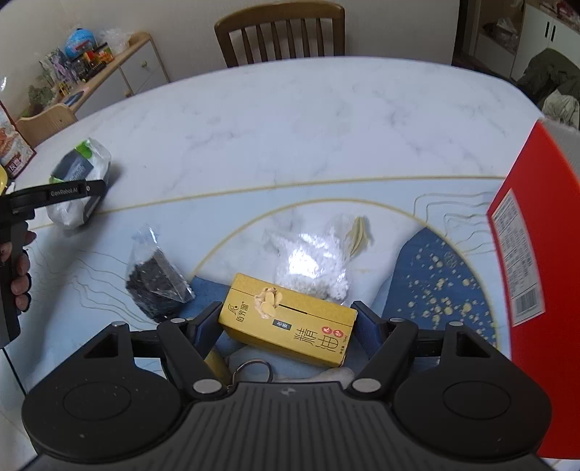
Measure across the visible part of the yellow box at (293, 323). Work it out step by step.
Physical size ≈ 6.1 cm
Opposite edges: (224, 302), (348, 341)
Apparent size = √((348 - 224)² + (341 - 302)²) = 130 px
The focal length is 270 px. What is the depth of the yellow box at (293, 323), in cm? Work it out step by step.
Distance from the camera = focal length · physical size / apparent size = 270 · 6.1 / 130 = 12.7 cm
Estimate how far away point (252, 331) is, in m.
0.12
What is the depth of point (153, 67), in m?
0.82
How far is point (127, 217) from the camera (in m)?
0.26
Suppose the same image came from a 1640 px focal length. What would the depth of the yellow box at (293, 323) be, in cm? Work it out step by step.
Distance from the camera = focal length · physical size / apparent size = 1640 · 6.1 / 130 = 77.0 cm
